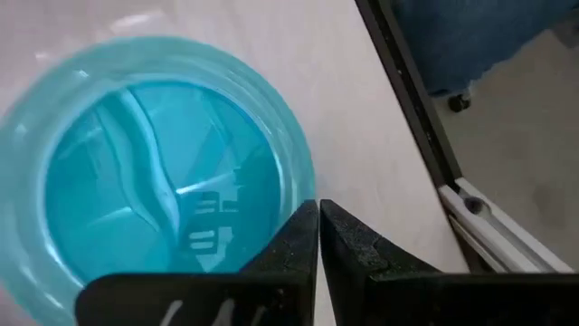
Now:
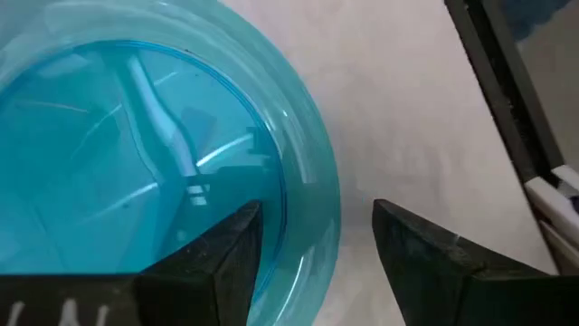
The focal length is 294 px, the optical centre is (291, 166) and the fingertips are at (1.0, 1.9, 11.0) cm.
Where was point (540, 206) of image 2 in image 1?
[448, 205]
